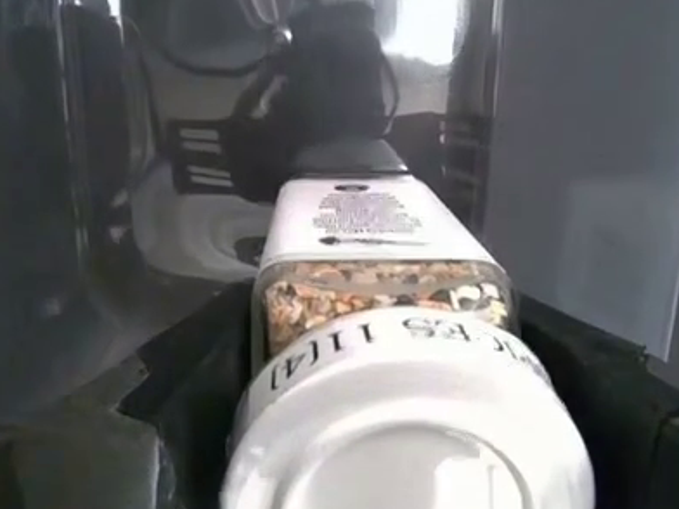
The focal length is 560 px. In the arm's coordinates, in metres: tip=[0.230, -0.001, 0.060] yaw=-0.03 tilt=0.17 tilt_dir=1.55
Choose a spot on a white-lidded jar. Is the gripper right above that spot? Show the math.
White-lidded jar: pixel (387, 364)
Where the gripper would land: (373, 303)
Offset right in the picture ≈ -0.003 m
Offset up in the picture ≈ 0.010 m, ignoring height (the point only appears below the landing spot because of the viewpoint)
Picture right, in the arm's axes = (cos(yaw), sin(yaw)) = (cos(-0.03), sin(-0.03)) = (1.000, -0.030)
Picture up, in the arm's axes = (-sin(yaw), cos(yaw)) = (0.030, 1.000)
Move = offset right × picture right + offset up × picture up = -0.003 × (1.000, -0.030) + 0.010 × (0.030, 1.000) = (-0.003, 0.010) m
Goal = tip + move = (0.230, -0.001) + (-0.003, 0.010) = (0.227, 0.009) m
Length of the move = √((-0.003)² + 0.010²) = 0.010 m
Lined up (within 0.02 m)? 0.010 < 0.02, so yes
